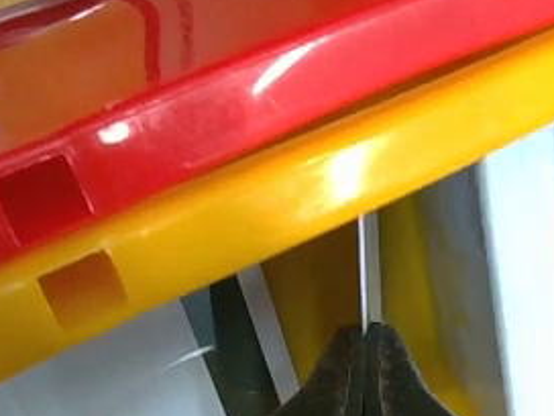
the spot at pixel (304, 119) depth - 0.091 m.
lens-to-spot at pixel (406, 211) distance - 0.180 m.
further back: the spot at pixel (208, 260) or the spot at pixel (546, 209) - The spot at pixel (546, 209).
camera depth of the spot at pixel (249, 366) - 0.194 m.
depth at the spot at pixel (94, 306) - 0.084 m.
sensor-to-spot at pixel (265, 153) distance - 0.091 m.
